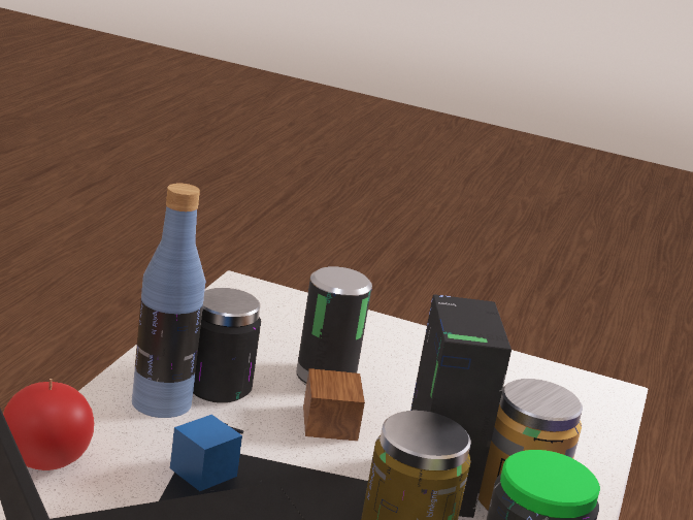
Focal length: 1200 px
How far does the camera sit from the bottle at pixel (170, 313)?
The bottle at pixel (170, 313) sits about 1146 mm away.

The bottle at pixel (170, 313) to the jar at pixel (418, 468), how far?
~301 mm

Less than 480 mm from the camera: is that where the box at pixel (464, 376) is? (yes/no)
no

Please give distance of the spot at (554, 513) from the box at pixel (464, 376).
My estimate is 161 mm.

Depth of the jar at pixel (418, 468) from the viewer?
Maybe 990 mm.

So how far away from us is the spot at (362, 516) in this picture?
1048 mm from the camera.

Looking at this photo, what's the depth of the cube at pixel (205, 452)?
1067 mm.

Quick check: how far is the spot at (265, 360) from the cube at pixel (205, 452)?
Roughly 274 mm.

